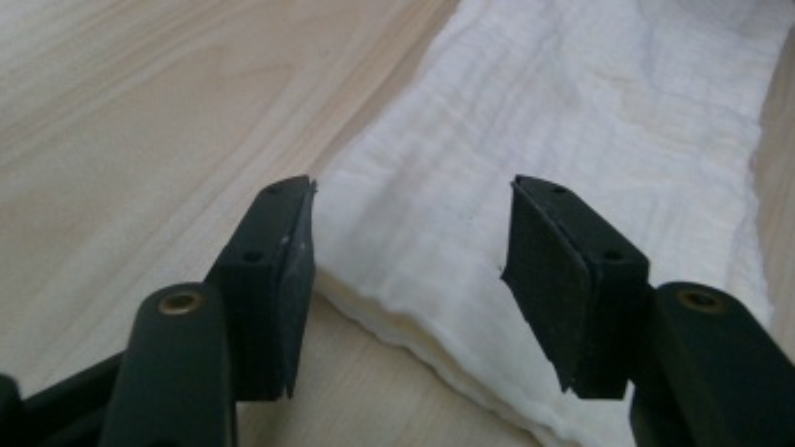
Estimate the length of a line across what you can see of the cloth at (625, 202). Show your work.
True span ≈ 14.8 cm
Opposite edges: (433, 46), (769, 319)
Span in pixels = √((769 − 433)² + (319 − 46)²) = 433 px
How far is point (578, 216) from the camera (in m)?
0.084
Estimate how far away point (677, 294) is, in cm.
6.8
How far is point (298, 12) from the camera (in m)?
0.186
